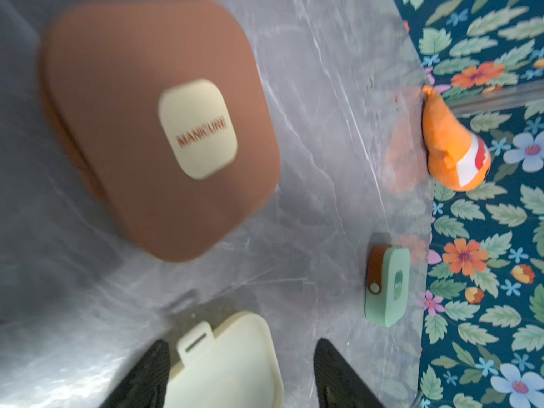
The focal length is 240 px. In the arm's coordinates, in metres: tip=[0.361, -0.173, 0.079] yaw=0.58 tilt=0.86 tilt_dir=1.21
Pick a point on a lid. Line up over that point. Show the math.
Lid: pixel (225, 387)
Where the gripper would land: (171, 305)
Error right in the picture ≈ 0.037 m
Error up in the picture ≈ -0.062 m
Picture right, in the arm's axes = (cos(yaw), sin(yaw)) = (cos(0.58), sin(0.58)) = (0.836, 0.548)
Picture up, in the arm's axes = (-sin(yaw), cos(yaw)) = (-0.548, 0.836)
Move = error right × picture right + error up × picture up = 0.037 × (0.836, 0.548) + (-0.062) × (-0.548, 0.836) = (0.065, -0.032) m
New position = tip + move = (0.361, -0.173) + (0.065, -0.032) = (0.426, -0.205) m
Length of the move = √(0.065² + (-0.032)²) = 0.072 m
Lined up before the move (within 0.02 m)? 0.072 ≥ 0.02, so no
